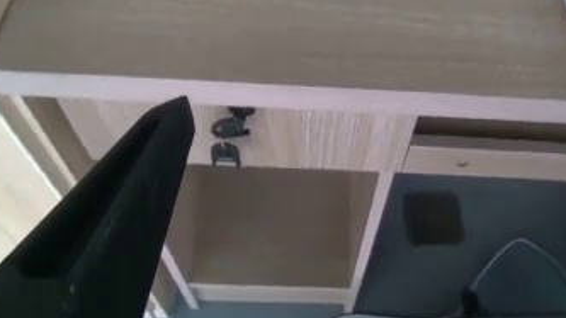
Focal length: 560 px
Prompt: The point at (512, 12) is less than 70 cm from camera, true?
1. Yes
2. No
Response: 1

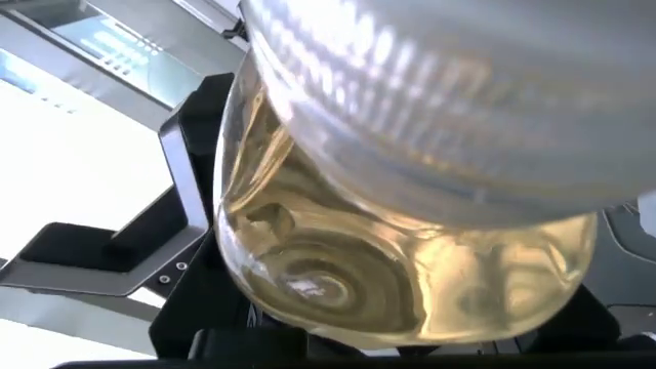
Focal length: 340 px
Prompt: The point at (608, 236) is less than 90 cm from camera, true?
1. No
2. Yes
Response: 1

